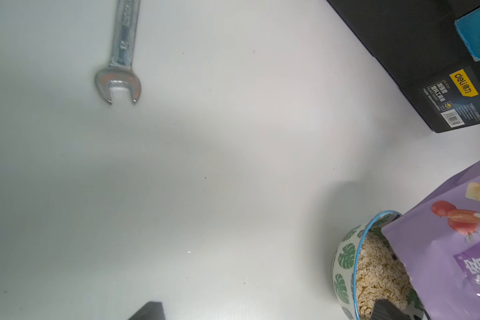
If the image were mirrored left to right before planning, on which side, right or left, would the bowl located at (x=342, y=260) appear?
left
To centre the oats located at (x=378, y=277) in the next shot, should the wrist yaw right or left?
right
